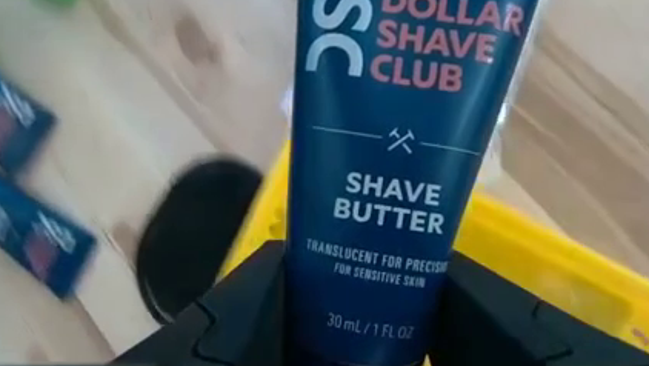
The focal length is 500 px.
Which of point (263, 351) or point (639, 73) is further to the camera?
point (639, 73)

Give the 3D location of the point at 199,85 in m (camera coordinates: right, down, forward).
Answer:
(-0.065, -0.051, 0.256)

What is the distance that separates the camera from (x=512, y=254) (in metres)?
0.206

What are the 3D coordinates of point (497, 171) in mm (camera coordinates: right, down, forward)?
(73, -5, 211)

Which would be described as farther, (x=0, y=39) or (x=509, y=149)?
(x=0, y=39)

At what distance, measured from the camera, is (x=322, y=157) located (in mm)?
79

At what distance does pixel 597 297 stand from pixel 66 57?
0.971ft

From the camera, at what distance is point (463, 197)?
3.18 inches

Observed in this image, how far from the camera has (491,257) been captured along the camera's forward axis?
21.0cm

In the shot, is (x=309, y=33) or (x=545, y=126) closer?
(x=309, y=33)

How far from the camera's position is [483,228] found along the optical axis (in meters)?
0.206

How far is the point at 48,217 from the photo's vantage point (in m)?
0.279

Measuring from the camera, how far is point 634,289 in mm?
186

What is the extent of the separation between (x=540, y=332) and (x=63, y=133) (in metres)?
0.289

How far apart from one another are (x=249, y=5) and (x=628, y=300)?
20.9 centimetres

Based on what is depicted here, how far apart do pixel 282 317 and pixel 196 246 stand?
0.176 metres

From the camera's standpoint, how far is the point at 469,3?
0.070 metres

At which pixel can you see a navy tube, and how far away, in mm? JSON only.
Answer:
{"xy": [416, 125], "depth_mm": 75}
